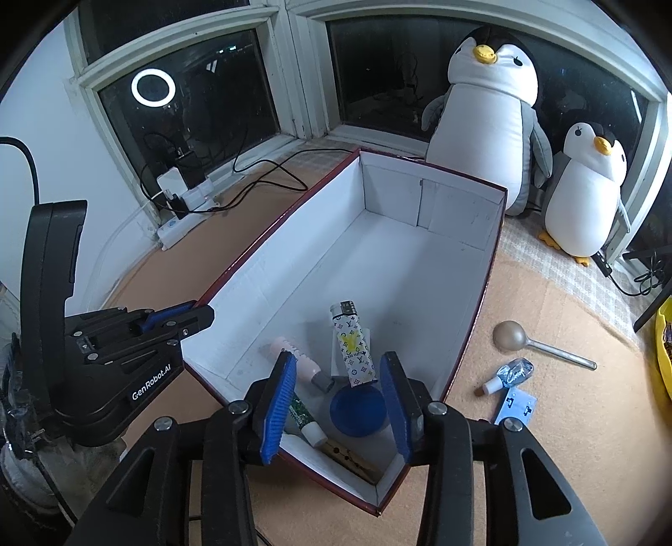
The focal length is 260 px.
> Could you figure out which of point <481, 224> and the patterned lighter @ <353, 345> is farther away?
point <481, 224>
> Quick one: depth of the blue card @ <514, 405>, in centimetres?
19.3 cm
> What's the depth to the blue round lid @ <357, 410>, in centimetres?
21.1 cm
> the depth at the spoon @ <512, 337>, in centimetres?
23.4 cm
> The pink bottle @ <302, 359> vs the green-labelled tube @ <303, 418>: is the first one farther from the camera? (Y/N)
Y
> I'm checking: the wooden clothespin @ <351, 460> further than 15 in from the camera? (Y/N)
N
